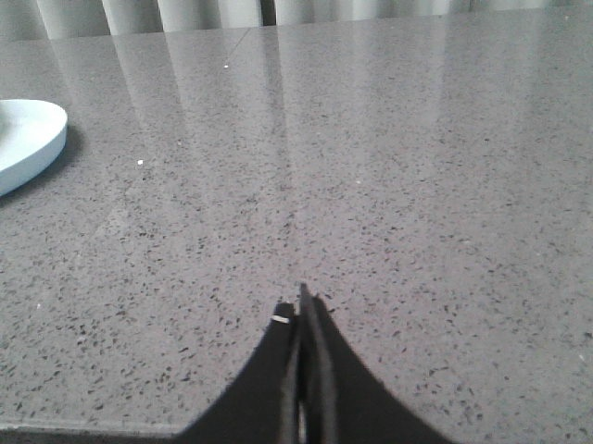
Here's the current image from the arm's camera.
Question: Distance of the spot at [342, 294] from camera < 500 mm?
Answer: Yes.

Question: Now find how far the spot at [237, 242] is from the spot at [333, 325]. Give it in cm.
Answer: Roughly 14.7 cm.

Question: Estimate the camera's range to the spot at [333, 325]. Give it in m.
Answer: Roughly 0.098 m.

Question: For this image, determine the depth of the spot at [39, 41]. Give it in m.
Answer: Roughly 0.731 m.

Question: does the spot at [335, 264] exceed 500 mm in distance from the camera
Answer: No.

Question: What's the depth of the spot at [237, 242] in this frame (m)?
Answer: Roughly 0.240 m.

